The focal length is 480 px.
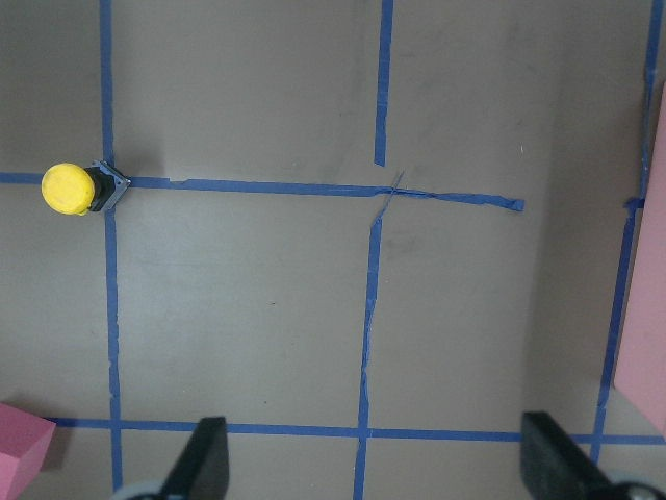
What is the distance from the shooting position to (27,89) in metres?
0.420

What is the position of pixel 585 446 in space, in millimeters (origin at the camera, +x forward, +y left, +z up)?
(486, -253, -196)

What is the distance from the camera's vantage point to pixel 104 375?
466 millimetres

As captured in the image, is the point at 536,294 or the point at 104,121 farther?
the point at 536,294

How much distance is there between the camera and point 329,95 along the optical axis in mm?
425

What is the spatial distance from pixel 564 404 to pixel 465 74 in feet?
1.087

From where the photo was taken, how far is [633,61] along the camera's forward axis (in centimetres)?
42.3

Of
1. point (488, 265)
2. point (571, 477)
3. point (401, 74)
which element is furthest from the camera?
point (488, 265)

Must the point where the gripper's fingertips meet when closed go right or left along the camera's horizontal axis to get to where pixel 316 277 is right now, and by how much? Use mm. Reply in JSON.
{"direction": "left", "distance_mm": 29}

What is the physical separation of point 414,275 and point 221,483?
0.336 meters

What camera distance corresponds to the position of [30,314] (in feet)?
1.492

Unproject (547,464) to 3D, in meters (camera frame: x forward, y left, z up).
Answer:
(0.127, -0.056, -0.056)

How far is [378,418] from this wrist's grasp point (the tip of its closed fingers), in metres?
0.336

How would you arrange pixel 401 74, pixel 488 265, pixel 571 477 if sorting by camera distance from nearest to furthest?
pixel 571 477 < pixel 401 74 < pixel 488 265

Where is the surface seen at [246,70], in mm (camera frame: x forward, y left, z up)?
(420, 77, 158)

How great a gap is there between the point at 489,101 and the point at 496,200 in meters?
0.088

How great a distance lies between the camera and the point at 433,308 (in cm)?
45.9

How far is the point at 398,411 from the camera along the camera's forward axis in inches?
18.75

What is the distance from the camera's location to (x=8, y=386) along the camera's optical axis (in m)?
0.466

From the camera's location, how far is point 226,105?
1.395 ft

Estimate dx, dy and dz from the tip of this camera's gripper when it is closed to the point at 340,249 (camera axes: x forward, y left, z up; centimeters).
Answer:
(28.8, 0.6, 6.0)

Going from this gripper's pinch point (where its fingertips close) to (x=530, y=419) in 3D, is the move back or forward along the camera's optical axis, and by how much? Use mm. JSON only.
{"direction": "back", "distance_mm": 18}

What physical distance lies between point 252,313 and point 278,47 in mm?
240

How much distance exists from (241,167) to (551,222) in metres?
0.288

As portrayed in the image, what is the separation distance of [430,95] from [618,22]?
17.4 cm

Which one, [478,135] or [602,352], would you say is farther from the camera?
[602,352]
